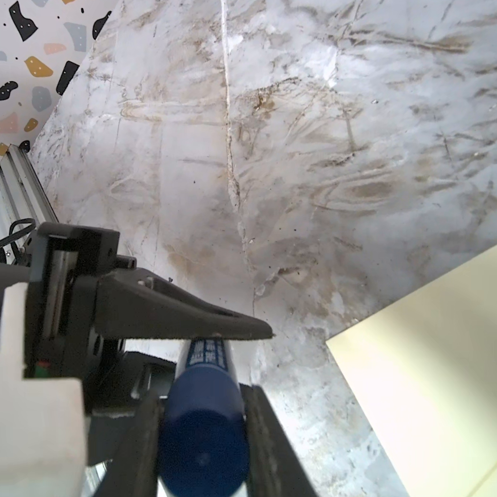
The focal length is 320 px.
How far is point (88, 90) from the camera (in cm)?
45.1
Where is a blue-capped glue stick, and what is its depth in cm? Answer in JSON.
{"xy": [202, 453], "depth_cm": 7.1}
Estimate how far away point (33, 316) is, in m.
0.12
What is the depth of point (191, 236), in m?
0.28
